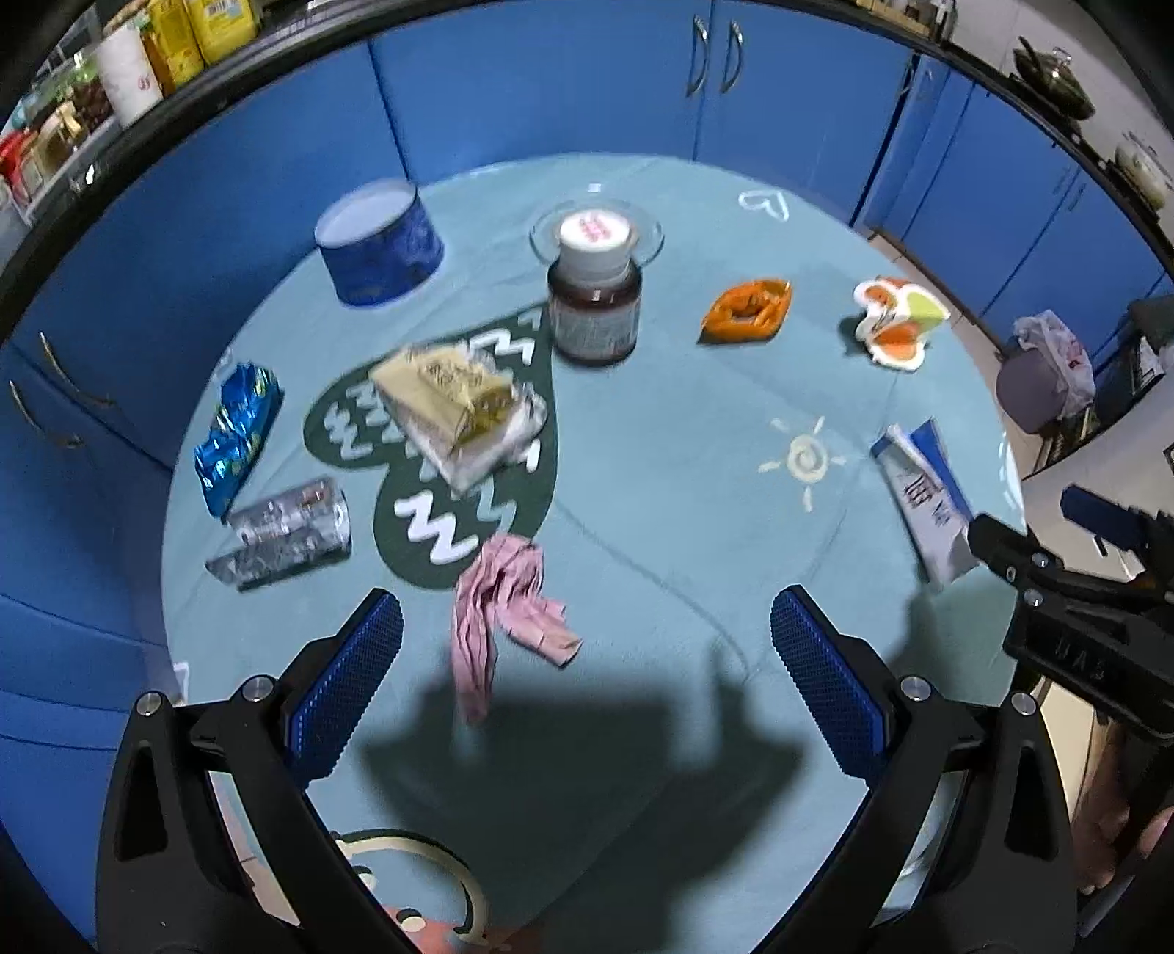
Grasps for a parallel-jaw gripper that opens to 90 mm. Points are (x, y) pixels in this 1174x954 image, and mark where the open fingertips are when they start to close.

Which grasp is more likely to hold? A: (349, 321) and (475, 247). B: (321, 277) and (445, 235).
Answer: B

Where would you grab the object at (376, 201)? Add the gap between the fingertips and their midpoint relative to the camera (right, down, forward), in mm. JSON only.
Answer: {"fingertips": [[319, 281], [442, 219]], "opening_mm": 90, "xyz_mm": [-132, -144, 244]}

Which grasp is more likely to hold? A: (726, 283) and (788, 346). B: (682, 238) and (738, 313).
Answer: A

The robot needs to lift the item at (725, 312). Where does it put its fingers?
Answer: [[713, 275], [781, 365]]

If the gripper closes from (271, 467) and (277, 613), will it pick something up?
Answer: Yes

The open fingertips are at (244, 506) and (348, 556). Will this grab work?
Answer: No

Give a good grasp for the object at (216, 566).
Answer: [[279, 478], [288, 592]]

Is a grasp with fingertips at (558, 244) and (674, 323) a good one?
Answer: Yes

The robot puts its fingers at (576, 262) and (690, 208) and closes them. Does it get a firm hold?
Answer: No

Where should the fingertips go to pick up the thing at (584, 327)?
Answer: [[526, 289], [666, 288]]

